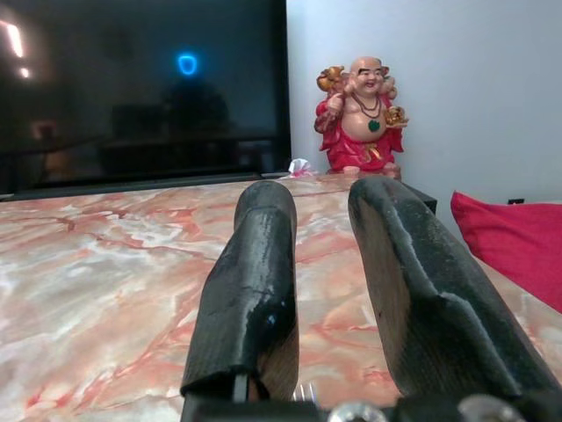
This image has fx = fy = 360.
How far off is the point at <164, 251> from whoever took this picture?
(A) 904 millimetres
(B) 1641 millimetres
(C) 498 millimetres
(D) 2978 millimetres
(C) 498 millimetres
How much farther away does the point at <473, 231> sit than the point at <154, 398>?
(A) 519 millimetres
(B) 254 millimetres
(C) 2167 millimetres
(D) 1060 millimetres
(A) 519 millimetres
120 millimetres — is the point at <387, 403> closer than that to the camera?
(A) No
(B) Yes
(A) No
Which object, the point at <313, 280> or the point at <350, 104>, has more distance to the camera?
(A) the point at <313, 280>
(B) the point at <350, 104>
(B) the point at <350, 104>
